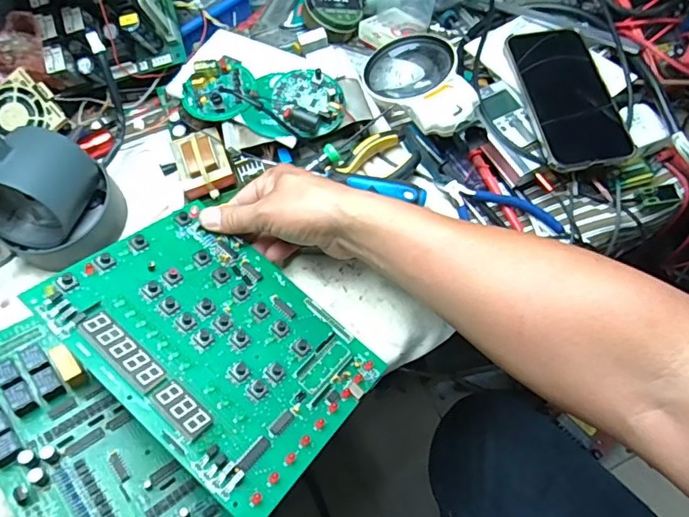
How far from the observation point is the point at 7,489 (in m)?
0.34

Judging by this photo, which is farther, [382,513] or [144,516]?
[382,513]

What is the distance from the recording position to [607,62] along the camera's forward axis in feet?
1.59

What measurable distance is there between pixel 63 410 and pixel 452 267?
0.31m

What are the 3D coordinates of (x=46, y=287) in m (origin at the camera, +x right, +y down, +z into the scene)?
(-0.202, 0.020, 0.340)

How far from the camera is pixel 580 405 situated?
286mm

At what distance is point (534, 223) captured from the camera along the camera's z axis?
1.528 ft

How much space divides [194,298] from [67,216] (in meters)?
0.14

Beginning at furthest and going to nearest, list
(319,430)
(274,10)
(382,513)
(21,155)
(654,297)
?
(382,513)
(274,10)
(21,155)
(319,430)
(654,297)

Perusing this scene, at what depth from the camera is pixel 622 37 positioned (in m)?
0.49

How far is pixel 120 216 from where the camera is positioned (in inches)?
18.91

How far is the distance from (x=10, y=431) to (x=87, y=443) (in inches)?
2.00

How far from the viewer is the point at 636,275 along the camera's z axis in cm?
27.7

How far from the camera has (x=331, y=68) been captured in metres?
0.51

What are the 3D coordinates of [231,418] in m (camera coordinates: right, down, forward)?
(-0.075, 0.107, 0.335)

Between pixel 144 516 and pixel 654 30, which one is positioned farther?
pixel 654 30

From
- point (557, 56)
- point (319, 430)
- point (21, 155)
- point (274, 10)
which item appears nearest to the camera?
point (319, 430)

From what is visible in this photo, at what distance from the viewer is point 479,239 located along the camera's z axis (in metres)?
0.33

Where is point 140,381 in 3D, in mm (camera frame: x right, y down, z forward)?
(-131, 79, 322)

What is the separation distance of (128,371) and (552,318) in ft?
0.86

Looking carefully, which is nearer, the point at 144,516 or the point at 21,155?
the point at 144,516

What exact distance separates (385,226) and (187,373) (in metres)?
0.17

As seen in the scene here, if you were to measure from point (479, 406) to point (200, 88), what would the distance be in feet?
1.54
